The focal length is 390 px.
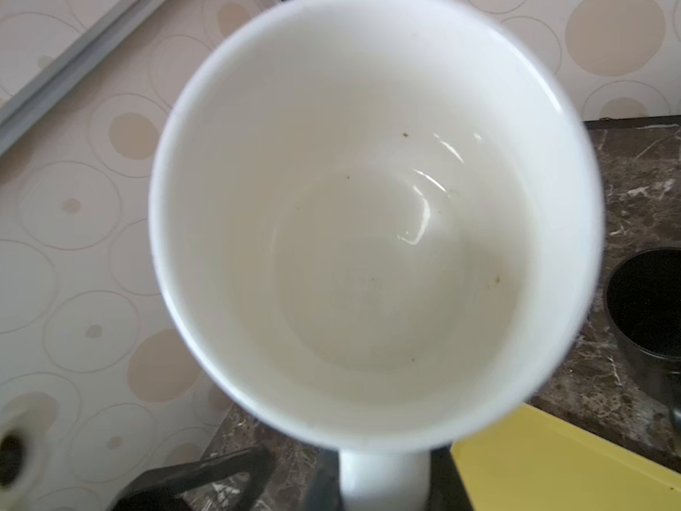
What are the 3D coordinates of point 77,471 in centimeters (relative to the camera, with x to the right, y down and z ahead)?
(-35.0, 26.9, 58.9)

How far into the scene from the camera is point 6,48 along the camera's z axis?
461 mm

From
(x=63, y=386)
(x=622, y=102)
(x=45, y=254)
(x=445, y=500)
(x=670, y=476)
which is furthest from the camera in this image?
(x=63, y=386)

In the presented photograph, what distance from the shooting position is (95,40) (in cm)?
48.5

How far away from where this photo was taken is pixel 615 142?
1.428ft

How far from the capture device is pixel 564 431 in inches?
12.78

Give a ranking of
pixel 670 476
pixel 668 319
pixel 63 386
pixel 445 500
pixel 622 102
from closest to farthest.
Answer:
pixel 445 500 < pixel 670 476 < pixel 668 319 < pixel 622 102 < pixel 63 386

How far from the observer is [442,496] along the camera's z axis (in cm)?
7.0

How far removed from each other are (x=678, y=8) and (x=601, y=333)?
325mm

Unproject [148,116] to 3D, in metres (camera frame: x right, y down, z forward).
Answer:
(-0.262, -0.182, 0.558)

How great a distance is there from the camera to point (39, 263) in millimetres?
522

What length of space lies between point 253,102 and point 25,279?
56.7cm

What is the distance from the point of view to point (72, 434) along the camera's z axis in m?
0.578

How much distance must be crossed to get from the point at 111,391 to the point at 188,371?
0.101 m

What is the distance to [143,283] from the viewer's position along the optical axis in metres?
0.595

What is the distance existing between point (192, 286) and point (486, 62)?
2.64 inches

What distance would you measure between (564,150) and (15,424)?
23.8 centimetres

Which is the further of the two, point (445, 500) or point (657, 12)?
point (657, 12)

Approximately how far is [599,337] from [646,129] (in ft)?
0.846

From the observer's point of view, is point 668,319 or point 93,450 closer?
point 668,319

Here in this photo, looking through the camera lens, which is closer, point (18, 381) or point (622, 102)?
point (622, 102)

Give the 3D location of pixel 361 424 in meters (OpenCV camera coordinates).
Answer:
(0.004, 0.025, 0.063)

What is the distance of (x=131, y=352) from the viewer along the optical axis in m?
0.601
